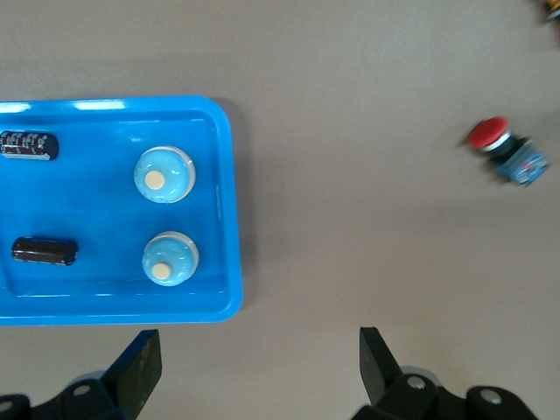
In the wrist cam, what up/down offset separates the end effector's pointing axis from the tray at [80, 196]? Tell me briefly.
Move 5.0 cm up.
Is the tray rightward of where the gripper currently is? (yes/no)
no
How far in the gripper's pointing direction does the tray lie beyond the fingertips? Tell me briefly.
Approx. 24.3 cm.
